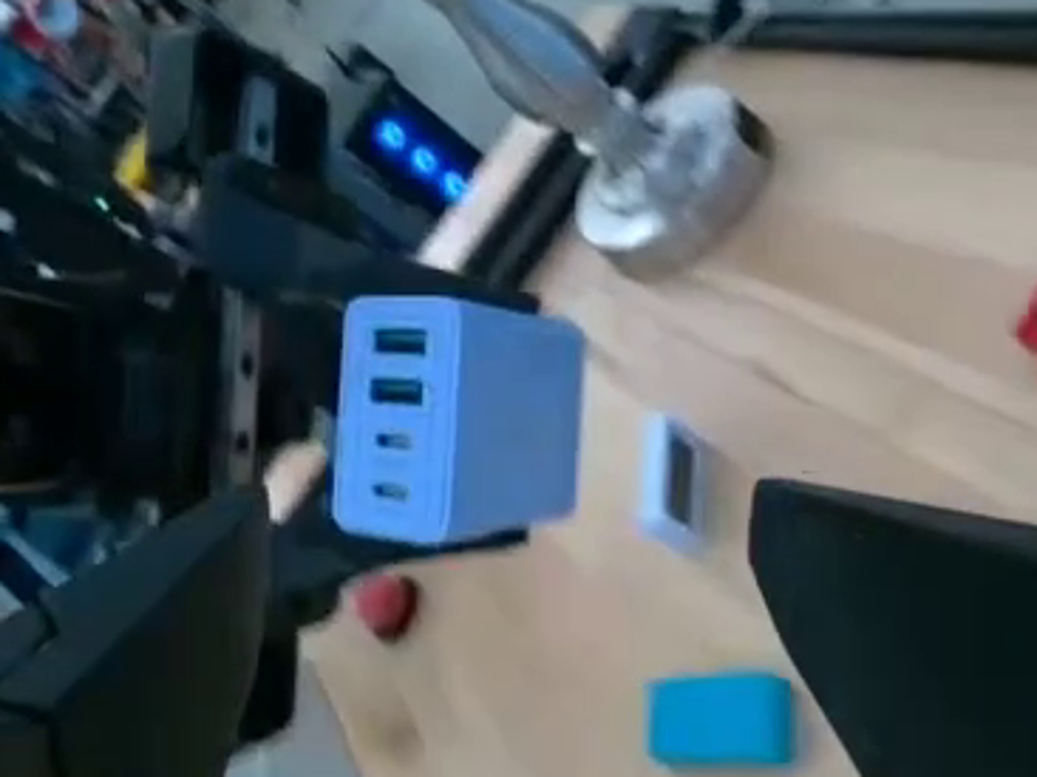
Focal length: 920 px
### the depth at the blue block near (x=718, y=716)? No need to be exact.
I'd say 38 centimetres.

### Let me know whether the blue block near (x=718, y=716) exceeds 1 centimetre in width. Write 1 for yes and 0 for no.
1

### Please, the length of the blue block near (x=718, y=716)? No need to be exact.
Somewhere around 6 centimetres.

